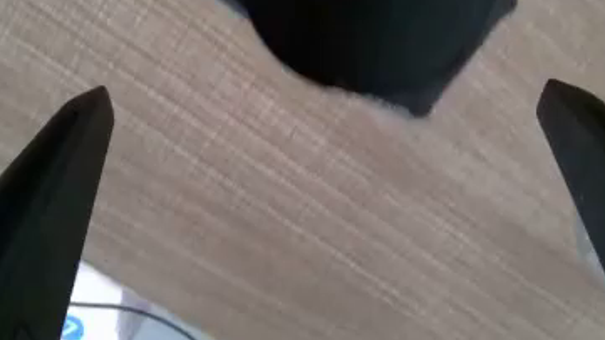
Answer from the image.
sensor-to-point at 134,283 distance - 9.1 inches
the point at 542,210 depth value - 8.8 inches
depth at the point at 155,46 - 7.8 inches
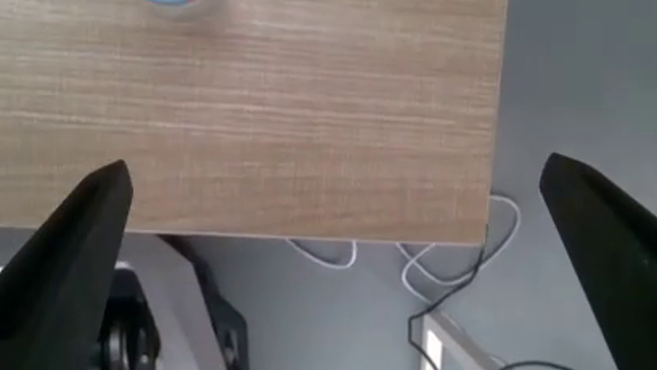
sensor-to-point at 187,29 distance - 12.0 inches
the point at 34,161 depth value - 11.7 inches
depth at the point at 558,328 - 45.8 inches
